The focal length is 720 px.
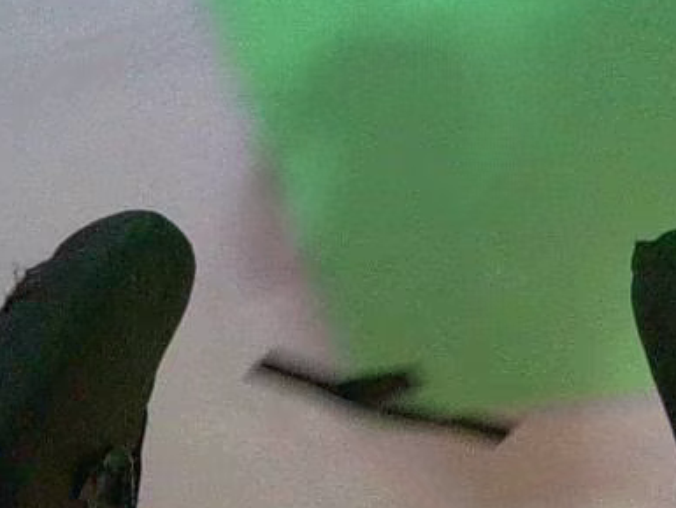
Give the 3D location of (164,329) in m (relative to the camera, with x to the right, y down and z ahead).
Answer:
(-0.022, 0.010, 0.094)

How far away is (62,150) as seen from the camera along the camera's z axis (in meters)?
0.246

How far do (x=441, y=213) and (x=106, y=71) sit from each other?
0.121 meters

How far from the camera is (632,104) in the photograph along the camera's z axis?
0.217 metres

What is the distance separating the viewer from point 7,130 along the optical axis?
0.796 feet

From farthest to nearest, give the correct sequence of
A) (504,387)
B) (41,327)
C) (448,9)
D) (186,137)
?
(504,387) > (186,137) > (448,9) > (41,327)

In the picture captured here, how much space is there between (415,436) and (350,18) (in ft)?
0.662

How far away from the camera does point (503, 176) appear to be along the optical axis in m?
0.237

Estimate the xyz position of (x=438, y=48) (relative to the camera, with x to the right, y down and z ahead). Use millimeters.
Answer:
(30, -62, 211)

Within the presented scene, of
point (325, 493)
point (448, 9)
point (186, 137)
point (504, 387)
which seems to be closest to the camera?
point (448, 9)

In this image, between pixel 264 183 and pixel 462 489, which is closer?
pixel 264 183

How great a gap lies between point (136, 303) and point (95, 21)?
0.527ft

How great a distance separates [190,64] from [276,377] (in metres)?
0.146

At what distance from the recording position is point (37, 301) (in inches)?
2.93

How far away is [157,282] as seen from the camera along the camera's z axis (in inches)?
3.53

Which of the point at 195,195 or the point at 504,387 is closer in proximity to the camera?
the point at 195,195

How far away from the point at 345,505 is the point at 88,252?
0.316m

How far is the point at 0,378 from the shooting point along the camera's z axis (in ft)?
0.211

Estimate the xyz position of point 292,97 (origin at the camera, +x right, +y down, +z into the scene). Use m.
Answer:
(-0.014, -0.050, 0.225)

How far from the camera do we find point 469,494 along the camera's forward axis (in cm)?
36.0

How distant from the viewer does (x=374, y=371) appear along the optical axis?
1.008 ft

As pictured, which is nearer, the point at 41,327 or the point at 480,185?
the point at 41,327

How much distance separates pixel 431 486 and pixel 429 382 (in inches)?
3.02
